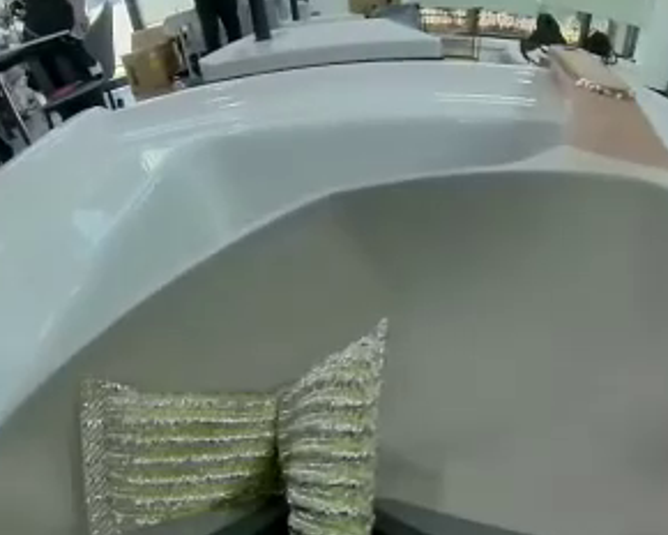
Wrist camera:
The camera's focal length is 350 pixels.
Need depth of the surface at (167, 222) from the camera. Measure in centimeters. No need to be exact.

It's roughly 17 cm from the lens.

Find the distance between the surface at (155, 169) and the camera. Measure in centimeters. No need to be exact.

The depth is 18 cm.

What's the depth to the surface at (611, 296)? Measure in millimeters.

Roughly 106 mm.

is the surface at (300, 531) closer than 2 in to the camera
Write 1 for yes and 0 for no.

0

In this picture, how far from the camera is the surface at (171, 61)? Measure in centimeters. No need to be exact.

Roughly 347 cm.

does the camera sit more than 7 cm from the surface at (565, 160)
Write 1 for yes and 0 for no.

1

